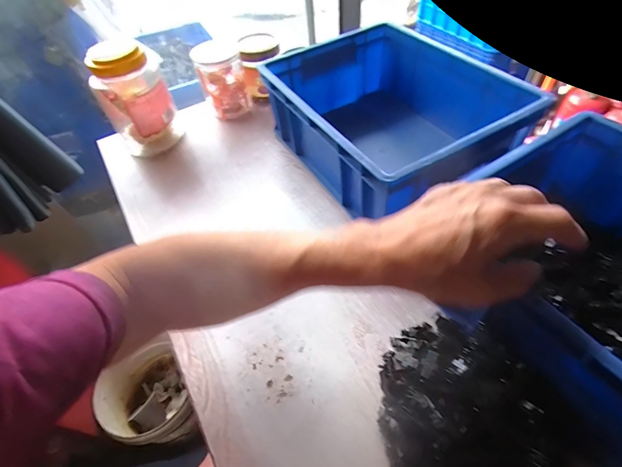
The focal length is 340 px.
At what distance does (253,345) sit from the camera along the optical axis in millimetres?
389

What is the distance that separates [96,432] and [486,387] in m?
0.92

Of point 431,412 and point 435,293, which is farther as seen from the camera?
point 431,412

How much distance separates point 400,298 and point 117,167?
1.757ft

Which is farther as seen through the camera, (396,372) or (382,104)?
(382,104)

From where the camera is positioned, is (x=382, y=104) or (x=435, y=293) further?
(x=382, y=104)

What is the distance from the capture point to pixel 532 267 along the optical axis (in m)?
0.25

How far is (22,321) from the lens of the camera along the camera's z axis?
0.668 feet

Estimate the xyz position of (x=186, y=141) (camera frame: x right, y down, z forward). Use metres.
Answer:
(-0.240, -0.178, 0.659)

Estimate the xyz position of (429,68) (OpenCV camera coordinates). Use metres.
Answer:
(0.202, -0.280, 0.580)

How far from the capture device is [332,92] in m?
0.64

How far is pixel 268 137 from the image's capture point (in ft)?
2.11

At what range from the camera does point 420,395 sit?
1.038ft

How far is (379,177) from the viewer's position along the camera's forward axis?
0.35m

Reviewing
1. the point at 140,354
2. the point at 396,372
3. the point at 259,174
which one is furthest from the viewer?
the point at 140,354

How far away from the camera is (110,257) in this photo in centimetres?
28.7

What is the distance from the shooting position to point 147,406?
98.3 cm

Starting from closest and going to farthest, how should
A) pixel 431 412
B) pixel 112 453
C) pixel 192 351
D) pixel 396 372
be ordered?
pixel 431 412 < pixel 396 372 < pixel 192 351 < pixel 112 453

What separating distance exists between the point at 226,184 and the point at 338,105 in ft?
0.91

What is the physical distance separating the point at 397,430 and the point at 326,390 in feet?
0.25

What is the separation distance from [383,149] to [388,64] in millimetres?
187

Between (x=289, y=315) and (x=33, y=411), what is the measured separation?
247mm

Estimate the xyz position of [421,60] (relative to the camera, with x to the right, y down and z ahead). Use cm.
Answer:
(18.9, -29.6, 58.4)
